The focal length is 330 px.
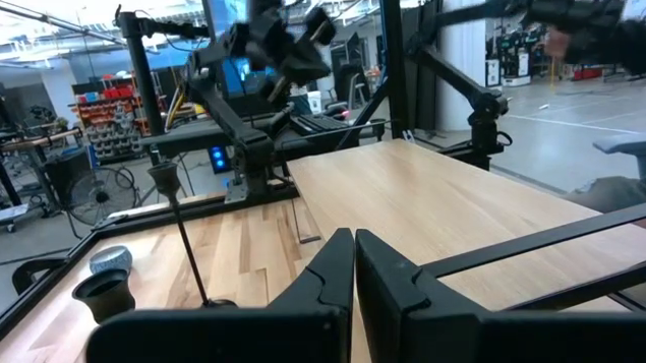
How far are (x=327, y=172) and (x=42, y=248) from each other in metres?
3.633

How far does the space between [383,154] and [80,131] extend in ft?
14.094

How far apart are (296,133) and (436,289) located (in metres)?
1.233

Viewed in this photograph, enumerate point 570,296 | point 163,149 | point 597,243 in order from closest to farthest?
1. point 570,296
2. point 597,243
3. point 163,149

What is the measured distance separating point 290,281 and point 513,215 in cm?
31.4

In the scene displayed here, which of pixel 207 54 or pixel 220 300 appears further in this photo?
pixel 207 54

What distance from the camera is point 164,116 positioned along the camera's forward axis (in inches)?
48.71

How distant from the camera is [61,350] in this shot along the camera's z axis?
408 millimetres

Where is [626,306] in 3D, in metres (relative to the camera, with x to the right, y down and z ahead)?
(0.302, 0.125, 0.322)

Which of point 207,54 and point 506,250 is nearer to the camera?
point 506,250

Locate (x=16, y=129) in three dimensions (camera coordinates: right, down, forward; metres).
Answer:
(-3.240, -0.549, 3.486)

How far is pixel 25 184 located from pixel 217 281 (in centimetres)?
478.4

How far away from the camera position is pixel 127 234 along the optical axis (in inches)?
28.81

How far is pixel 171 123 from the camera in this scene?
1.344 m

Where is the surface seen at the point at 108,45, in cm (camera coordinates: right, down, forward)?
(-251.9, -159.9, 386.6)

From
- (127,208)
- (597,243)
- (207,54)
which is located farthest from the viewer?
(127,208)

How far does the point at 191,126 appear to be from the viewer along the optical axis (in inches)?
49.77

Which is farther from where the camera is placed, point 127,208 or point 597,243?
point 127,208

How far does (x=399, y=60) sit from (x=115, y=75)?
4175 mm

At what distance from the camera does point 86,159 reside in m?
3.535

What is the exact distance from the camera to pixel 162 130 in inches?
46.03

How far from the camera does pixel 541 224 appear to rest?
236 mm

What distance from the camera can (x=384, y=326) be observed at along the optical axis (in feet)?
0.239
